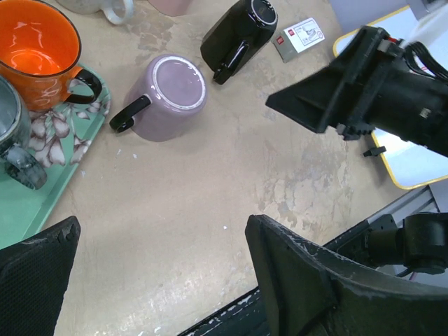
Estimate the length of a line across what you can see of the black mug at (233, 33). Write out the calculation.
Real span ≈ 7.4 cm
Opposite edges: (219, 19), (254, 54)
Apparent span = sqrt((254 - 219)^2 + (54 - 19)^2) = 49 px
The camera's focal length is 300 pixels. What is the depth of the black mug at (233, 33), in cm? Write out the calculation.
Depth = focal length * real span / apparent span = 300 * 7.4 / 49 = 45.3 cm
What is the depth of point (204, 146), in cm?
45.6
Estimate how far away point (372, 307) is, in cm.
6.1
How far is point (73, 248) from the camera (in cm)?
14.5
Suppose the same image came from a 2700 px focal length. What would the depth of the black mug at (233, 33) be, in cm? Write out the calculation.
Depth = focal length * real span / apparent span = 2700 * 7.4 / 49 = 407.8 cm
